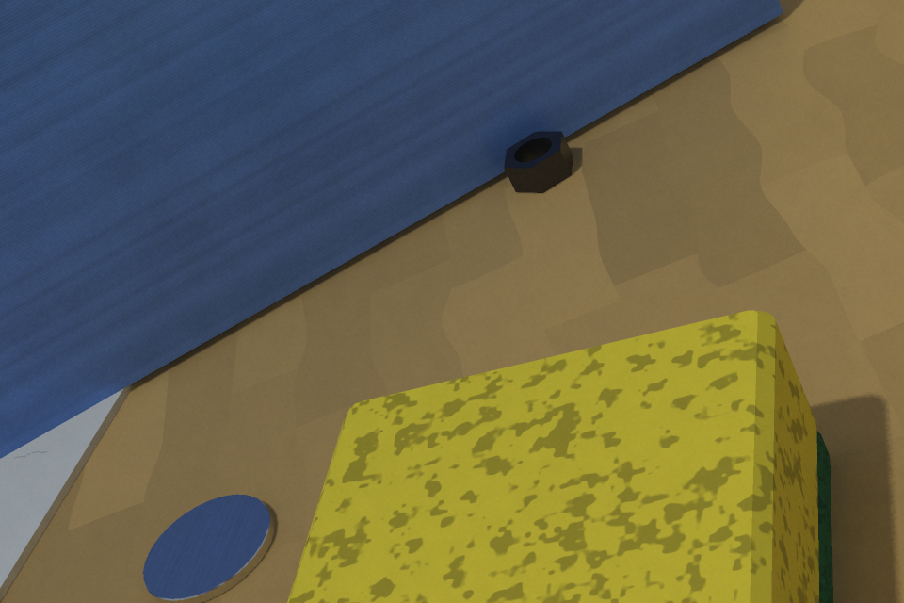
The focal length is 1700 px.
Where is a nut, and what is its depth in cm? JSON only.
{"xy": [539, 162], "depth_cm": 35.6}
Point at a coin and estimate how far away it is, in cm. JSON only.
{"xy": [208, 549], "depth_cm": 30.5}
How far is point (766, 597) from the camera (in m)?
0.203
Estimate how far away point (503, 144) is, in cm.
36.7
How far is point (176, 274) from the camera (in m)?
0.356
